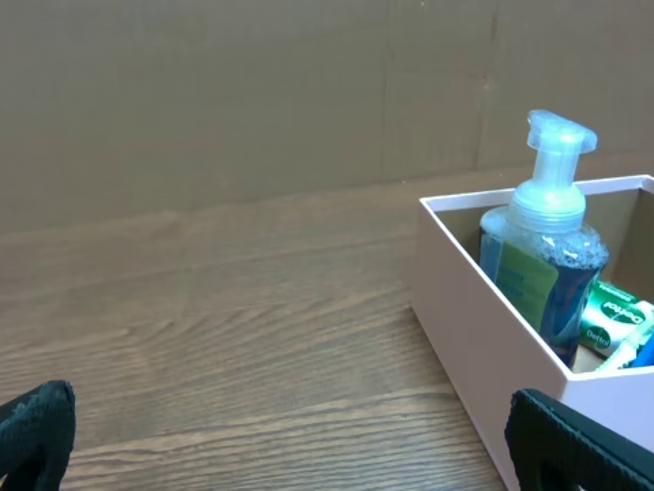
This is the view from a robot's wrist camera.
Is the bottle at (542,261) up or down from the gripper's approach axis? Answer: down
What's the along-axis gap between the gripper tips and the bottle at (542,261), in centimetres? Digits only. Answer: 16.9
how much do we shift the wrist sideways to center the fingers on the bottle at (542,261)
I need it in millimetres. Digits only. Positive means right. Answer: 153
